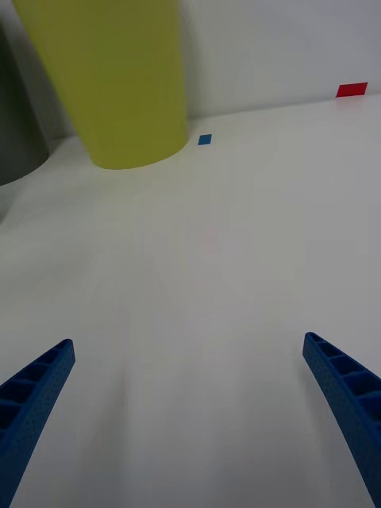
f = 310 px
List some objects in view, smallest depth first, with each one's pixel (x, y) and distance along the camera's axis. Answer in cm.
- yellow cup: [115, 67]; 35.0 cm
- blue tape square: [205, 140]; 47.5 cm
- red tape piece: [357, 89]; 51.7 cm

